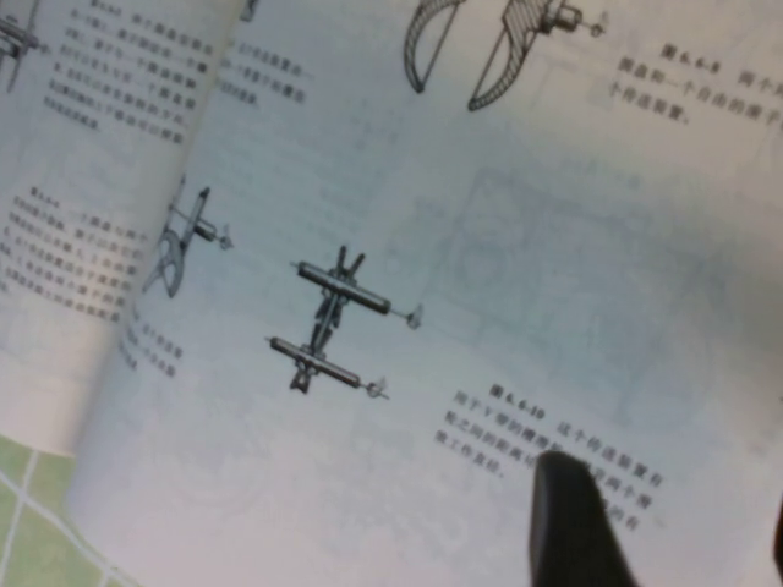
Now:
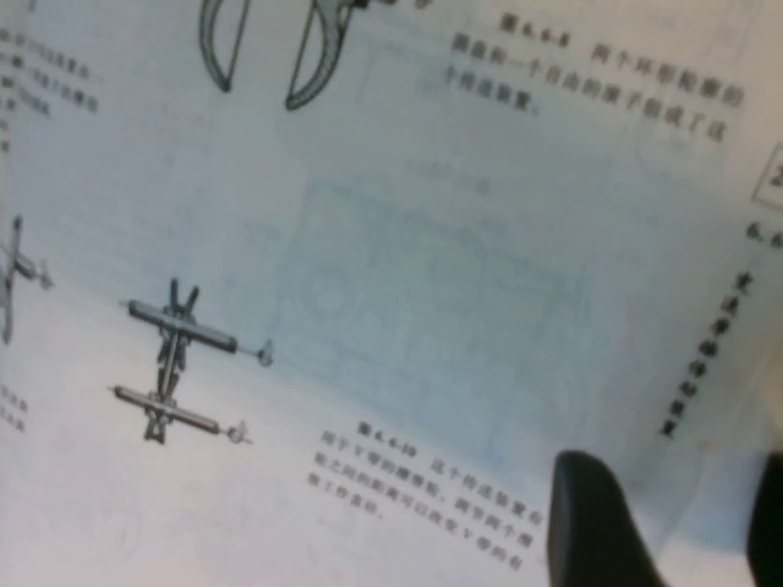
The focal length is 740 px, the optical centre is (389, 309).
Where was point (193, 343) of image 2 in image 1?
[351, 303]
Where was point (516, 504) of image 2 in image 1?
[639, 466]
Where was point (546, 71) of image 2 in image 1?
[698, 91]
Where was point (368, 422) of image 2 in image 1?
[501, 385]
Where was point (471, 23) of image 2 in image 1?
[637, 51]
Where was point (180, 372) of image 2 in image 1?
[334, 328]
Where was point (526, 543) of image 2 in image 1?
[644, 504]
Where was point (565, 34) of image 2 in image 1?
[717, 63]
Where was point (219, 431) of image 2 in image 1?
[359, 385]
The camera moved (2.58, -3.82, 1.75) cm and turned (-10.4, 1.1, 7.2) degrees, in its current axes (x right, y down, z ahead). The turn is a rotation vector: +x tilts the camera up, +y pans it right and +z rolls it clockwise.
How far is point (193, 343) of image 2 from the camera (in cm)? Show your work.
Same point in image 1: (351, 303)
Lens distortion: small
Without the rotation = (351, 303) rotated by (10.4, -1.1, -7.2) degrees = (327, 173)
Parallax in y = 173 - 343 = -170 px
Pixels from centre = 173 - 309 = -136 px
Depth = (focal length * move down - pixels from centre * move ahead) / parallax = (740 * (-3.82) - (-136) * 1.75) / (-170) = (-2826.8 - (-238)) / (-170) = -2588.8 / (-170) = 15.2 cm
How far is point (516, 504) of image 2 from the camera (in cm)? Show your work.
Same point in image 1: (639, 466)
Lens distortion: small
Without the rotation = (639, 466) rotated by (10.4, -1.1, -7.2) degrees = (628, 299)
Parallax in y = 299 - 504 = -205 px
Pixels from centre = 299 - 309 = -10 px
Depth = (focal length * move down - pixels from centre * move ahead) / parallax = (740 * (-3.82) - (-10) * 1.75) / (-205) = (-2826.8 - (-17.5)) / (-205) = -2809.3 / (-205) = 13.7 cm
